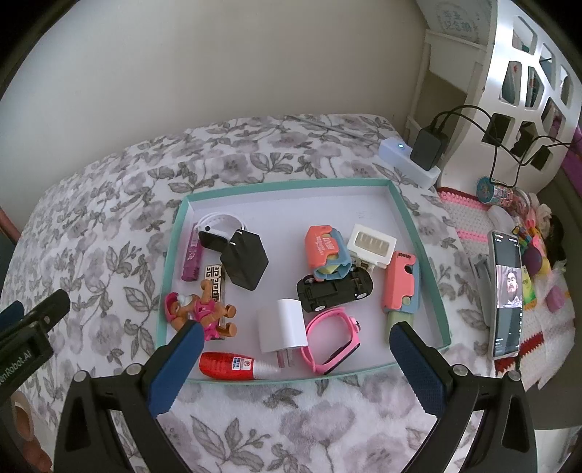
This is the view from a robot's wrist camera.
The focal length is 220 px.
> Can you estimate how far the purple tube at pixel [191, 260] is from the black charger at pixel [244, 262]?
Around 9.2 centimetres.
> Who is nearer to the camera, the orange-and-blue case at pixel [327, 252] or the spot at [237, 178]?
The orange-and-blue case at pixel [327, 252].
> please estimate depth for the pink-and-blue case at pixel [400, 287]
Around 21.7 centimetres.
> Which is farther away in this picture, the pink watch at pixel [333, 340] or the purple tube at pixel [191, 260]?
The purple tube.
> Work out whether the white plug adapter at pixel [282, 324] or the teal-rimmed tray at pixel [291, 184] is the more distant one.
The teal-rimmed tray.
